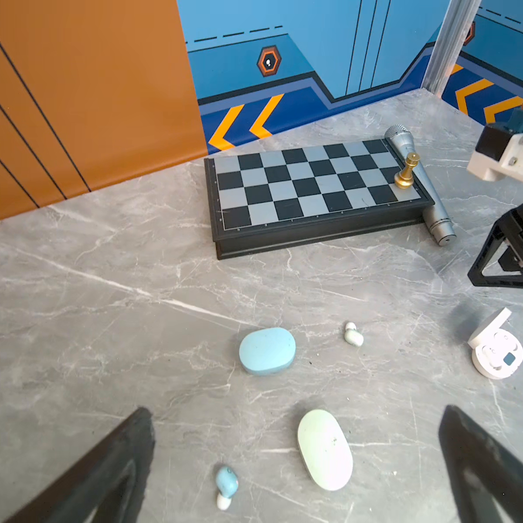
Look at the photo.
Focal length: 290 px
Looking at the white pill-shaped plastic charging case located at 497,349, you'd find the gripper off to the left in this shot.
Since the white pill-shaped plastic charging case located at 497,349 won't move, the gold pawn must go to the right in the image to meet it.
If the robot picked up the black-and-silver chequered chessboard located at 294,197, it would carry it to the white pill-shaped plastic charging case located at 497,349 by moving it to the right in the frame.
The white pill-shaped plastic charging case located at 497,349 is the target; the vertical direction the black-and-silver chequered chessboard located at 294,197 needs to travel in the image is down.
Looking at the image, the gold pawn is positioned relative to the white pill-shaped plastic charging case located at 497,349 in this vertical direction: up.
